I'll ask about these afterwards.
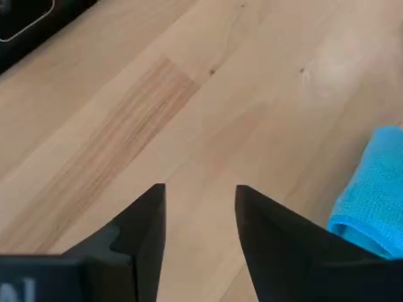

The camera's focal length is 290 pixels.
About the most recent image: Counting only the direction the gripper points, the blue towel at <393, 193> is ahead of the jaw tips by 60mm.
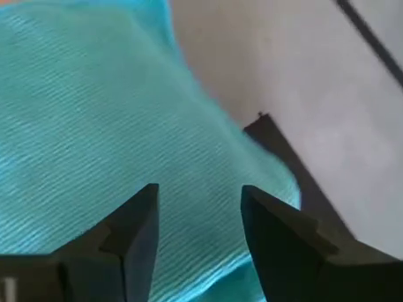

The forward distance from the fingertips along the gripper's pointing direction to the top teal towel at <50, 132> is 31mm.
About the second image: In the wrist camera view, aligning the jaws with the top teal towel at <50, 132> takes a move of 68mm to the left and 21mm up.
